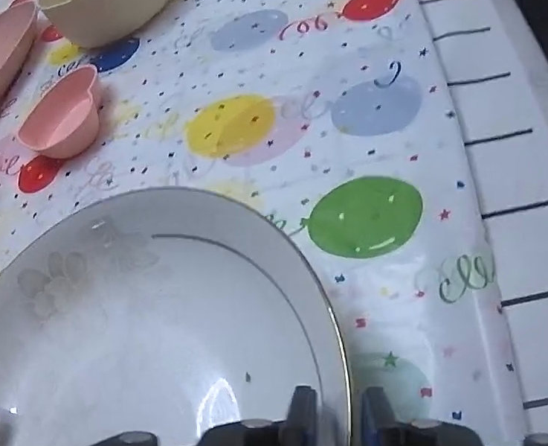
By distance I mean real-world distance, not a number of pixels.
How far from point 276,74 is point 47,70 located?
0.235 metres

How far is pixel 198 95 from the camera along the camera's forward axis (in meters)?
0.315

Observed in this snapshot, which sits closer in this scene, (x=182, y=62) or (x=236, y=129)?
(x=236, y=129)

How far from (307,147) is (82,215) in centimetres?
10.7

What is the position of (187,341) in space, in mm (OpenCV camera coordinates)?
(-32, 42, 196)

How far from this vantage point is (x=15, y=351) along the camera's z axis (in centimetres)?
23.1

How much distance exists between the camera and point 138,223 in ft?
0.693

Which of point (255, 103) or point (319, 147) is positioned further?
point (255, 103)

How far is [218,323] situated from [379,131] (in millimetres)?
115

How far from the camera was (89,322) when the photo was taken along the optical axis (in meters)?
0.217

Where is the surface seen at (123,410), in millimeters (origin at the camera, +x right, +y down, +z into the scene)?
(-58, 69, 195)

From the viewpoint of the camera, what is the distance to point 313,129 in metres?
0.263

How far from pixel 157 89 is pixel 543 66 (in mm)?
224

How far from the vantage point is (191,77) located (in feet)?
1.079

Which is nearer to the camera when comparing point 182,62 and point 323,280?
point 323,280

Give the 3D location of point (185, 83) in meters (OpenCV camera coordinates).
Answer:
(-0.055, -0.085, 0.329)

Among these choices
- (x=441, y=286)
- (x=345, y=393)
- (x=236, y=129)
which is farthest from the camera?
(x=236, y=129)

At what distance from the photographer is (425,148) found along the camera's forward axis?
0.745 ft

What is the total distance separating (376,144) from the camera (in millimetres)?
241

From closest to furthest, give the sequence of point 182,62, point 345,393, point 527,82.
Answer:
point 345,393
point 527,82
point 182,62

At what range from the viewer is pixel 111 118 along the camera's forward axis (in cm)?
34.0

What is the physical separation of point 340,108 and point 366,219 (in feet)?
0.224

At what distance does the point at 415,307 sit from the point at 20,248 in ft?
0.765
